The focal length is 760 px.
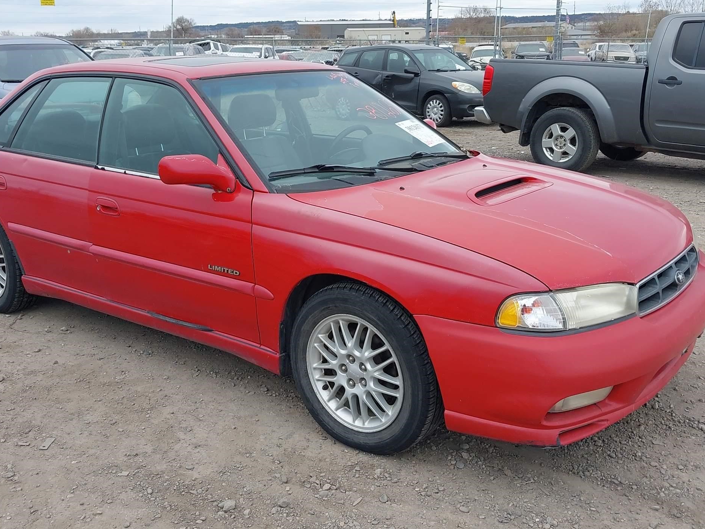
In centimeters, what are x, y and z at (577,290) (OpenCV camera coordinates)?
(82, 9, 280)

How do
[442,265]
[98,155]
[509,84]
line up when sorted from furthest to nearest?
[509,84], [98,155], [442,265]

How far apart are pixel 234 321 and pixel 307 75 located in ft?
4.86

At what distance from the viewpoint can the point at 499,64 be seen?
31.1 feet

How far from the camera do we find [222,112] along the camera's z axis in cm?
366

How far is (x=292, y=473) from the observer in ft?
10.4

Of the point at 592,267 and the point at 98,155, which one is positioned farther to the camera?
the point at 98,155

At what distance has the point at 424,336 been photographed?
9.59 ft

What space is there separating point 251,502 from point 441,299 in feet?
3.55

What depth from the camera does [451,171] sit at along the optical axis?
12.4 feet

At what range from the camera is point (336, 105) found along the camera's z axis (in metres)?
4.08

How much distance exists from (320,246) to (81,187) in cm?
163

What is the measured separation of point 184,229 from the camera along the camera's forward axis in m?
3.61

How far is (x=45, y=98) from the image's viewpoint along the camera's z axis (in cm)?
450

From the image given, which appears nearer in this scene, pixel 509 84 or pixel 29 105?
pixel 29 105

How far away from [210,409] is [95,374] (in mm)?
790

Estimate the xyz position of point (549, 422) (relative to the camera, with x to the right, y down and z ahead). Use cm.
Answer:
(72, 58, 285)

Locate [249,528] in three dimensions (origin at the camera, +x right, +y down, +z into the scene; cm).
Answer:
(-38, 97, 282)

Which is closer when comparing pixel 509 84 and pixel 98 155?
pixel 98 155

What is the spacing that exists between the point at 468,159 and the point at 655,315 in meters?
1.48

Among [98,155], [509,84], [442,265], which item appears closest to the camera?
[442,265]

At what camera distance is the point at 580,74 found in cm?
890

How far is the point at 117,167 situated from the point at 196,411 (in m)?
1.33
